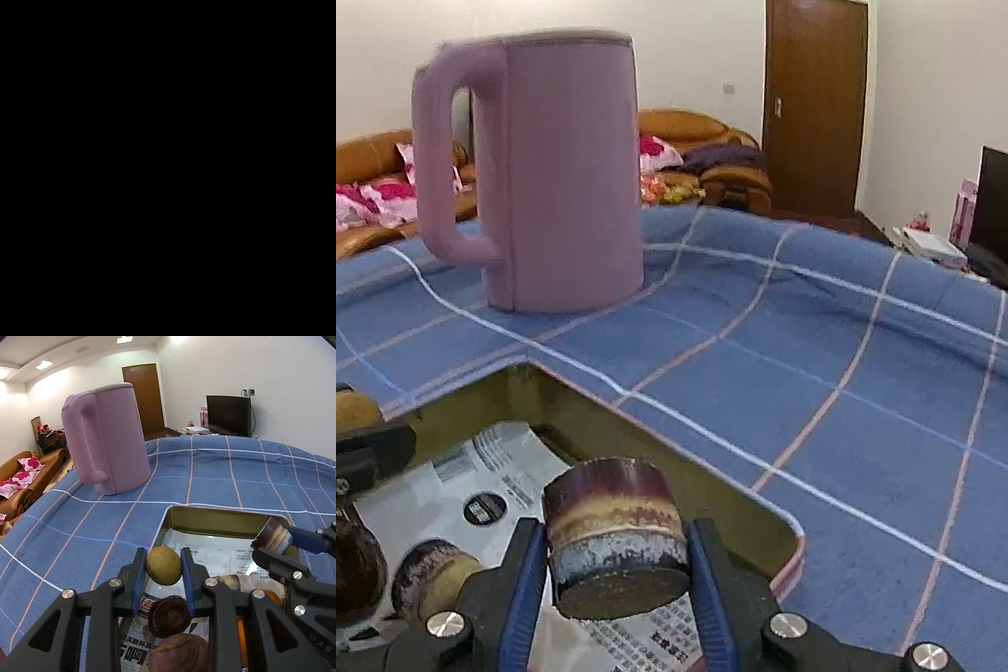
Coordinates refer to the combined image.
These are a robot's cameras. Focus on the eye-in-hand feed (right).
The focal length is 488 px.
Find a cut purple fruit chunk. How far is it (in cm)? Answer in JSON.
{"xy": [616, 547], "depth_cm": 10.2}
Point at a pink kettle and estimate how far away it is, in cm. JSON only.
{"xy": [552, 171], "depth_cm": 30.8}
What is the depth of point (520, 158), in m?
0.300
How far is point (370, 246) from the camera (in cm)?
180.8
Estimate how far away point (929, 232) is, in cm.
178.0
